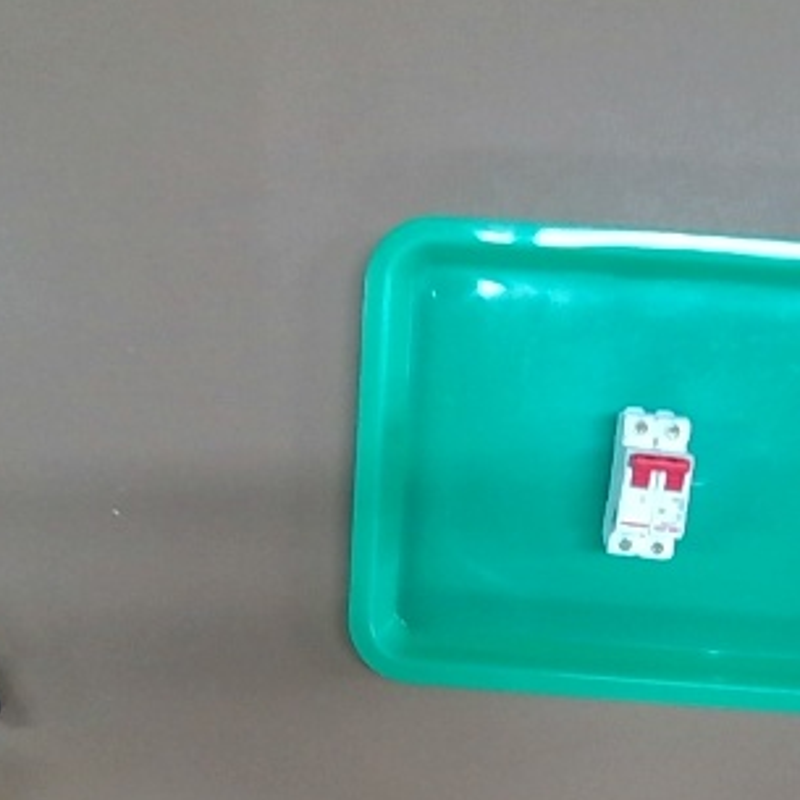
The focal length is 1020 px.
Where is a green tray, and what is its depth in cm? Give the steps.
Position in the image: (415, 622)
Edges: (644, 699), (675, 236)
Span in pixels = sqrt((675 - 644)**2 + (699 - 236)**2) = 464 px
Real span ~ 26.0 cm
Depth = focal length * real span / span in pixels = 1020 * 26.0 / 464 = 57.2 cm
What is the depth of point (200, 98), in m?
0.568
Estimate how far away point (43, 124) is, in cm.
57.5
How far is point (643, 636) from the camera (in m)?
0.606
